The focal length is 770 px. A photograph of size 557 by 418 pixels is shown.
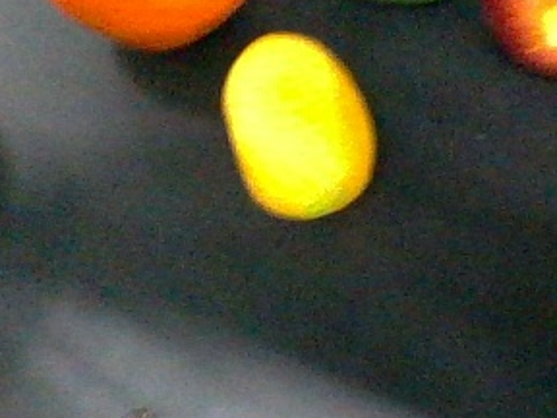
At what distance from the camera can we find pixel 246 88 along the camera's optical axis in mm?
315

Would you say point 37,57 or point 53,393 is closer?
point 53,393

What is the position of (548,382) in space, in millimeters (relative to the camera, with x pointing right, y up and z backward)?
(107, -69, -292)

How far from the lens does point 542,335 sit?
0.989 ft

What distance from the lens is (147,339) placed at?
0.32 meters

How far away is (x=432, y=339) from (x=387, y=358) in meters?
0.02

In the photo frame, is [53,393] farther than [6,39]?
No

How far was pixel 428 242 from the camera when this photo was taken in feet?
1.08

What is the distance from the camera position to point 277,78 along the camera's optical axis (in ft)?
1.03

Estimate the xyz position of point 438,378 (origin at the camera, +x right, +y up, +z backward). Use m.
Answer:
(0.064, -0.068, -0.300)

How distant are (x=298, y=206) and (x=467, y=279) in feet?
0.25

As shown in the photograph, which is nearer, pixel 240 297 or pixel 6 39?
pixel 240 297

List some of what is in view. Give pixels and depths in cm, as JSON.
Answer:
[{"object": "lemon", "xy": [300, 122], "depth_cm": 30.7}]

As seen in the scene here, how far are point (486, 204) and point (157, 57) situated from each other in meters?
0.17

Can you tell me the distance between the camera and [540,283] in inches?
12.29

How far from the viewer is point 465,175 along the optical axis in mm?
342

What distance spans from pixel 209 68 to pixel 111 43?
52 mm

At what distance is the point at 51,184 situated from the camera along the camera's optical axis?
366 mm
